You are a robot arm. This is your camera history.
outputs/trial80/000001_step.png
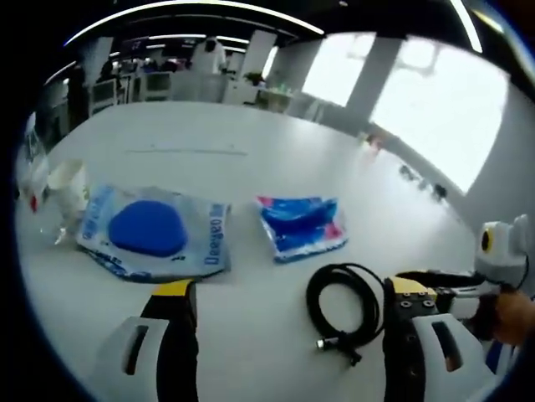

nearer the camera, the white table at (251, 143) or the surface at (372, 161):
the white table at (251, 143)
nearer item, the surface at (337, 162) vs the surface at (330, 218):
the surface at (330, 218)
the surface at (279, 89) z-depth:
2.796 metres
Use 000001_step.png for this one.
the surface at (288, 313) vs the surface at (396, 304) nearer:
the surface at (396, 304)
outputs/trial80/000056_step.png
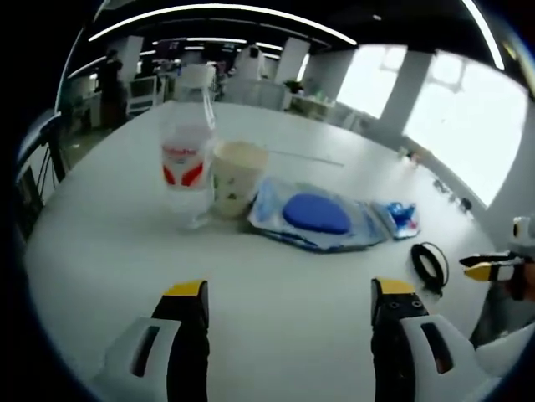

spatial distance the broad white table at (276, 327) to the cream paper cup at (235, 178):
0.158 metres
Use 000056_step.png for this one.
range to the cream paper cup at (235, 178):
0.186 metres
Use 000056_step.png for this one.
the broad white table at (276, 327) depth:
0.140 metres
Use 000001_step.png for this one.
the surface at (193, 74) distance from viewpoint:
0.835 metres
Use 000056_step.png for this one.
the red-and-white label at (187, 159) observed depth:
0.140 metres
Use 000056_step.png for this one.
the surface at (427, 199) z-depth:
0.576 metres
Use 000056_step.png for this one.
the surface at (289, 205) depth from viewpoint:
0.261 metres
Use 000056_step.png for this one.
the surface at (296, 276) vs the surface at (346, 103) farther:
the surface at (346, 103)
